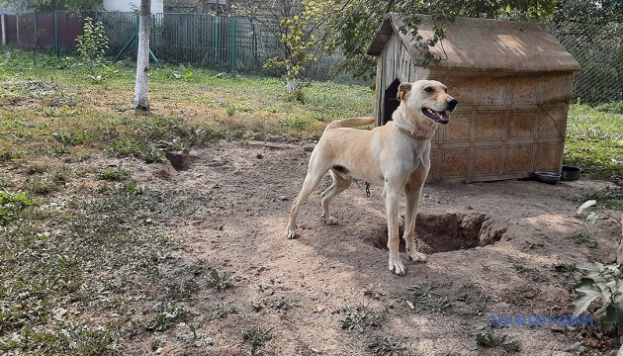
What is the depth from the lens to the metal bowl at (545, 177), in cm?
730.1
